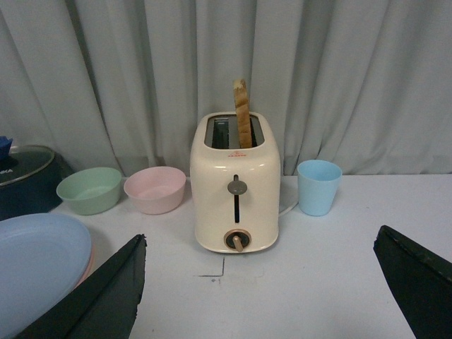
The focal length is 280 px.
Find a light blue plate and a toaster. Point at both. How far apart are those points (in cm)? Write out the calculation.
Light blue plate: pixel (44, 246), depth ~ 45.1 cm
Toaster: pixel (236, 180), depth ~ 35.7 cm
Gap in the image plane ~ 32.5 cm
Depth gap = 45.1 - 35.7 = 9.4 cm
Total distance = sqrt(gap in the image plane**2 + depth gap**2) = sqrt(32.5**2 + 9.4**2) = 33.8 cm
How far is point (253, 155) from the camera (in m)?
0.377
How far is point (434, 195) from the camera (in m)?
0.561
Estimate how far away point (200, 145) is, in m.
0.410
